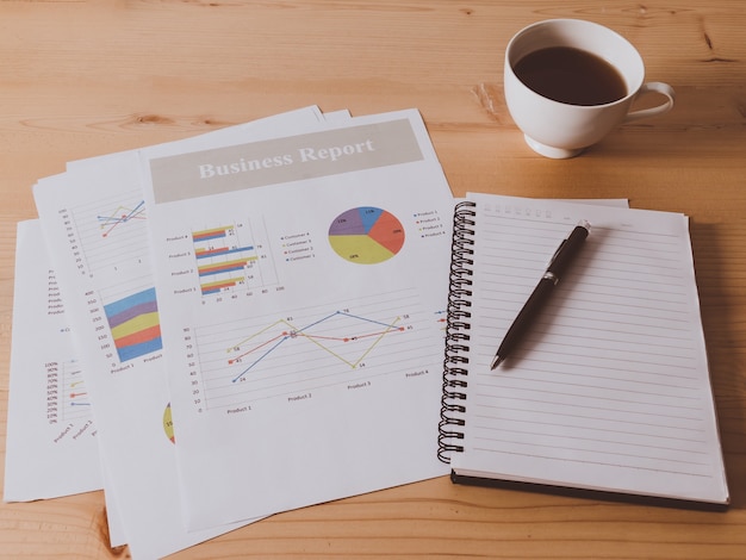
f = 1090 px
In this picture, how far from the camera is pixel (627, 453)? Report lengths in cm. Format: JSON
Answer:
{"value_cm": 70.9}
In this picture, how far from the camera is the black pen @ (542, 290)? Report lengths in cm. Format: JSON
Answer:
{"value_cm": 76.2}
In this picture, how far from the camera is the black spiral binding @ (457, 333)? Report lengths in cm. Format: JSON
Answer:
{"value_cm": 75.9}
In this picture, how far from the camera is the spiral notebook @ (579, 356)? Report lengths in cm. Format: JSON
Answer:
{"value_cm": 74.3}
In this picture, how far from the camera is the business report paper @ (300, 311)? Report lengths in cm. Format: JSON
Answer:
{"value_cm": 78.6}
